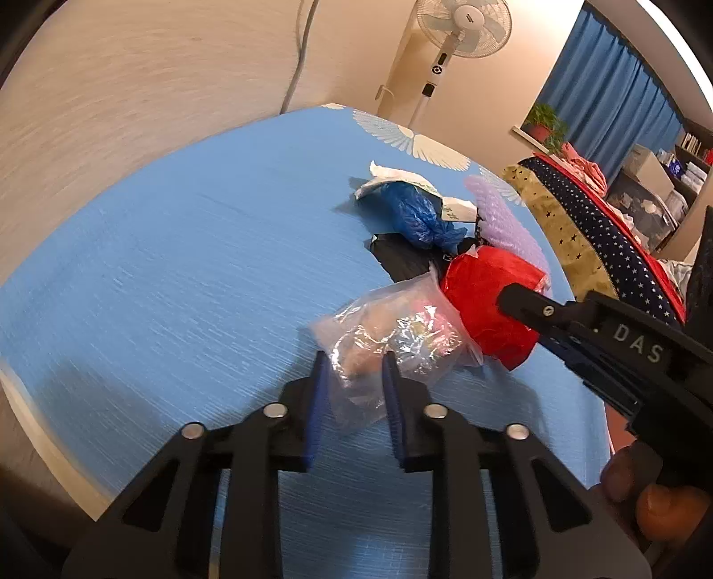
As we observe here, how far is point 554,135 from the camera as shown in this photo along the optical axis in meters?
1.32

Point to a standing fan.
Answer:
[459,31]

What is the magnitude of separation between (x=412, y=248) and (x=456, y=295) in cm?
6.2

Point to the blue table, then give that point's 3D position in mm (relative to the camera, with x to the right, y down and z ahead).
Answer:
[178, 267], at (-104, -14, 134)

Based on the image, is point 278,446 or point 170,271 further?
point 170,271

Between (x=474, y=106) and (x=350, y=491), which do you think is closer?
(x=350, y=491)

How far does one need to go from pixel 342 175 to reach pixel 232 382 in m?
0.23

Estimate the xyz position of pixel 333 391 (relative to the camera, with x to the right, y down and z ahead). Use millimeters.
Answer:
(-11, 45, 118)

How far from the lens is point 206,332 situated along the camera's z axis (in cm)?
11.8

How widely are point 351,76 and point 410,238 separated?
2.116 ft

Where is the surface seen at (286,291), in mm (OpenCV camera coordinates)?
(-40, 0, 152)

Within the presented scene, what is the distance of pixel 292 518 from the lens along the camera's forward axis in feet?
0.26

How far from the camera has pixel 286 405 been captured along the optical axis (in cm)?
8.0

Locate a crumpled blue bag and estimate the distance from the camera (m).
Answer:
[419,218], 0.206 m

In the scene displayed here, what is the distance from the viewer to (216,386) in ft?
0.34

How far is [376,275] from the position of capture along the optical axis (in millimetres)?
185

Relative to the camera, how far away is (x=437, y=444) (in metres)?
0.07

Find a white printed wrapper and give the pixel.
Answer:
[392, 176]

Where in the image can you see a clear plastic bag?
[392, 343]

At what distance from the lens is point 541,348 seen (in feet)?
0.65

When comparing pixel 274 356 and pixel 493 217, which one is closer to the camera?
pixel 274 356

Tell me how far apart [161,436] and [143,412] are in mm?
13
